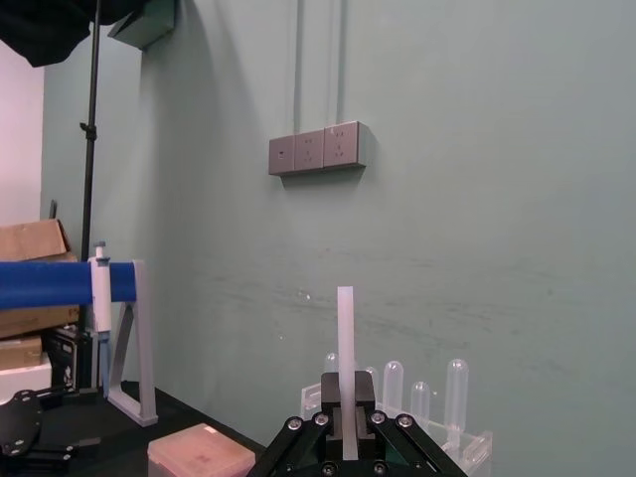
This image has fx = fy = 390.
The camera sees pixel (395, 263) at a depth of 30.8 inches.
From the look of it, pixel (4, 101) is 87.9 inches from the camera.
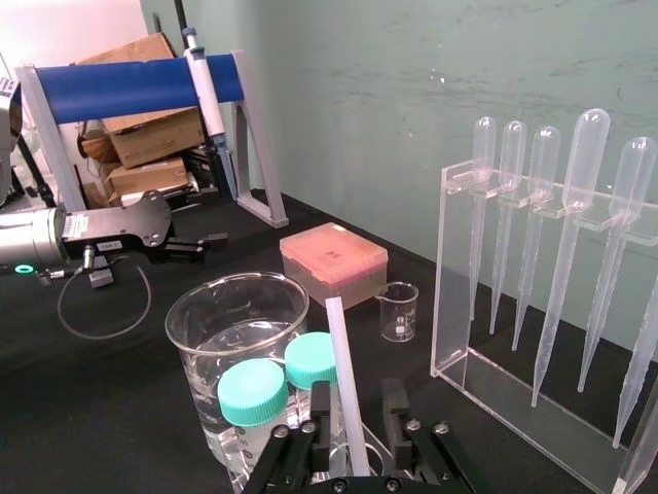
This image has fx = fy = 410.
The camera sees pixel (271, 330) at a depth of 11.9 inches.
From the look of it, pixel (311, 179) is 51.8 inches from the camera.
